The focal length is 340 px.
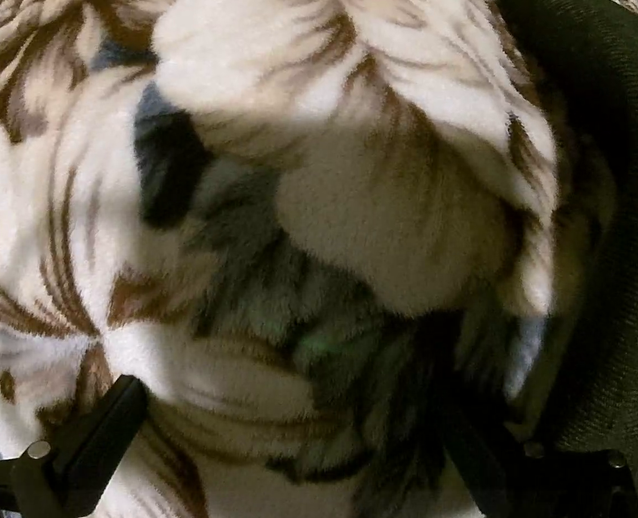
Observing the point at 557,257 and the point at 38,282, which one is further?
the point at 557,257

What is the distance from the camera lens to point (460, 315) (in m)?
0.082

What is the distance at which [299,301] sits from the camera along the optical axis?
0.246 feet

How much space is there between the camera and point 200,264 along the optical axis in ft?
0.236

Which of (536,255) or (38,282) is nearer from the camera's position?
(38,282)

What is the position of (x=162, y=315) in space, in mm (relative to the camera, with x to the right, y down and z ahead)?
(-35, 13, 70)

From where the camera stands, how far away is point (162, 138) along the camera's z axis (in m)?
0.072

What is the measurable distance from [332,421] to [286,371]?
0.018 m

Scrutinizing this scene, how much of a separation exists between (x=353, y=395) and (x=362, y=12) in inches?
4.22

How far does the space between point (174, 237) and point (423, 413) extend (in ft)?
0.254

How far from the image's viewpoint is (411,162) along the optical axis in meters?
0.081

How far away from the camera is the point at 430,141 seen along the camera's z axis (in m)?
0.082

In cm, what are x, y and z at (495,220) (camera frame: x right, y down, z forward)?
(4.9, -1.1, 8.5)

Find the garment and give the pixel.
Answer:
(627,211)

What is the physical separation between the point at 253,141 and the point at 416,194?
4.1 cm

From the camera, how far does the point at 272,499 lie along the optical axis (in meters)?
0.073

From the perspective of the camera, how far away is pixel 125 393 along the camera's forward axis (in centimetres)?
6.7
